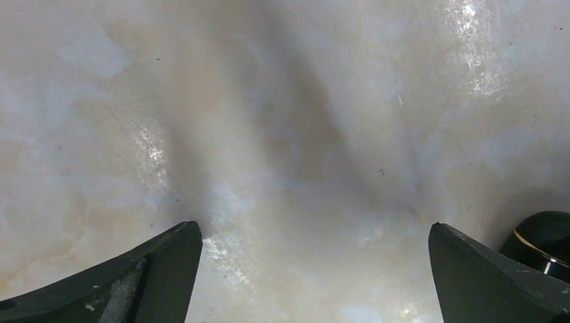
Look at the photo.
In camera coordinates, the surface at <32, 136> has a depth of 14cm.
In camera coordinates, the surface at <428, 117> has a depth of 14cm.
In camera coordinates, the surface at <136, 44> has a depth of 13cm.
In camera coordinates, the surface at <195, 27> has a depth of 13cm.
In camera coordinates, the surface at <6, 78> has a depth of 13cm.
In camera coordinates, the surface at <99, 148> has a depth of 14cm.
